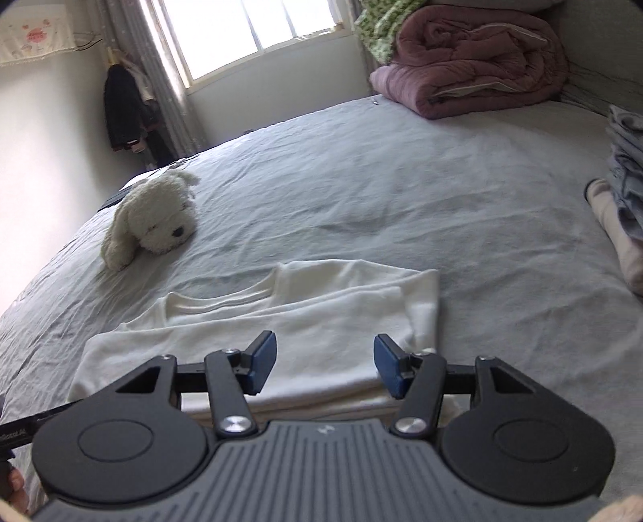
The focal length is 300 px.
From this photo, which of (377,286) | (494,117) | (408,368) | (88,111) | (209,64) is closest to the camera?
(408,368)

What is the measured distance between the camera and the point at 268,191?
50.2 centimetres

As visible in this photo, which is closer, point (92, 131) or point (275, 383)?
point (275, 383)

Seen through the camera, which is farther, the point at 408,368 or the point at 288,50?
the point at 288,50

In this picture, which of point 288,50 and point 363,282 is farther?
point 288,50

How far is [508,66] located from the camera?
521 millimetres

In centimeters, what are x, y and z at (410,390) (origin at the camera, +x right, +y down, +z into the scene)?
(2.3, 3.3, 7.2)

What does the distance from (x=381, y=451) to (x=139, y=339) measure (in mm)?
283

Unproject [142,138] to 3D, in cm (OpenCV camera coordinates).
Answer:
(-146.4, -103.4, 193.3)

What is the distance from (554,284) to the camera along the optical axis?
0.18 m

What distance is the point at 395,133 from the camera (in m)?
0.58

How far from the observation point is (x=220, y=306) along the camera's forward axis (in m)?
0.28

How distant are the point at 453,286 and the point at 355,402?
4.81 inches

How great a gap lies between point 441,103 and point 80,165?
7.615ft

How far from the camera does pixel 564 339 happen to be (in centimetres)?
14.3

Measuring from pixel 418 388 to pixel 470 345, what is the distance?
0.401 feet

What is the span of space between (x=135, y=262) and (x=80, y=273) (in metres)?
0.28

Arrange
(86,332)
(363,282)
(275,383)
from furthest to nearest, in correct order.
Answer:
(86,332) > (363,282) > (275,383)

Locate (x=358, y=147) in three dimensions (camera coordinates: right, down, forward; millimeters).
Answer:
(70, -240, 566)

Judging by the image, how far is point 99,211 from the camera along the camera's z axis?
1202mm

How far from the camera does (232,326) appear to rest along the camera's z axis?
0.23 meters

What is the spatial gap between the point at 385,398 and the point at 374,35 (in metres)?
1.02

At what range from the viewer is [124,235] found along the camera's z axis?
0.43m
